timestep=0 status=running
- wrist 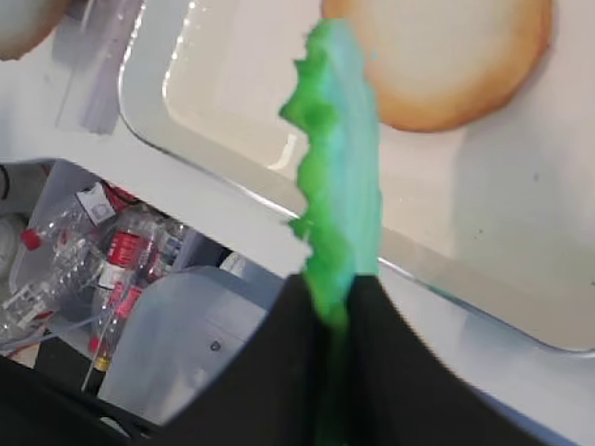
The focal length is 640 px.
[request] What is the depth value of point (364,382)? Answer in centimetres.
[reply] 8.9 cm
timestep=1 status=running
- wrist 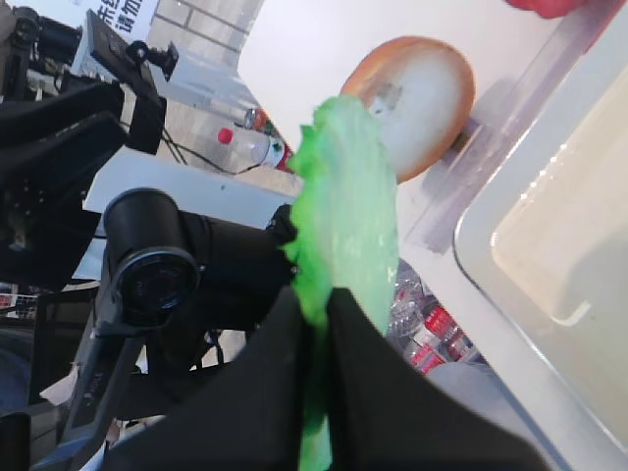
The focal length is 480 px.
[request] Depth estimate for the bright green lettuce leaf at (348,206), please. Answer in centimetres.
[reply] 13.4 cm
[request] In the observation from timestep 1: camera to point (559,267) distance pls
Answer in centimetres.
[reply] 26.2 cm
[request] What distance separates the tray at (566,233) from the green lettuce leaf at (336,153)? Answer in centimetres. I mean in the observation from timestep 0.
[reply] 18.8 cm
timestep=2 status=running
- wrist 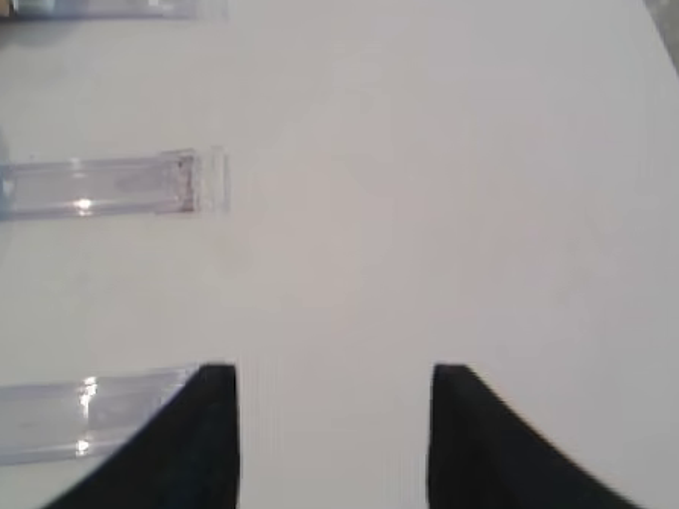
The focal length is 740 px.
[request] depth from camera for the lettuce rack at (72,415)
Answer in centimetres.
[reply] 32.1 cm
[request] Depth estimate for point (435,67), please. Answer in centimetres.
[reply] 45.2 cm
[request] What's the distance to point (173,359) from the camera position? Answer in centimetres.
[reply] 33.8 cm
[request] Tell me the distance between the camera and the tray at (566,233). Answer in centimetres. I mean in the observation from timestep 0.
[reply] 26.7 cm
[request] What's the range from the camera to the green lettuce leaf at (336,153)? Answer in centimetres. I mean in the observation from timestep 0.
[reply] 11.4 cm
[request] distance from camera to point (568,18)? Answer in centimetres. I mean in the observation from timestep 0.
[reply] 25.9 cm
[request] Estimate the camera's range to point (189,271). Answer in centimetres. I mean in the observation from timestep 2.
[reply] 36.4 cm
